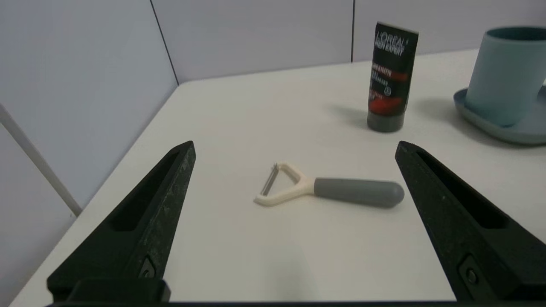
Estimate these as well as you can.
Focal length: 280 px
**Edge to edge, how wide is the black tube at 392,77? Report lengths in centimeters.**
about 5.1 cm

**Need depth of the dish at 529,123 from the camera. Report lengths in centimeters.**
about 33.6 cm

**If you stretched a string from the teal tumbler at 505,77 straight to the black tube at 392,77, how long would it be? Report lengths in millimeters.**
about 123 mm

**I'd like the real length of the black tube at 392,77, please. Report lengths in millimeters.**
about 127 mm

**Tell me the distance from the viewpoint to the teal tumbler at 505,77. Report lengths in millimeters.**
about 306 mm

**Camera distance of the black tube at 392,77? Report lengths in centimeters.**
about 31.8 cm

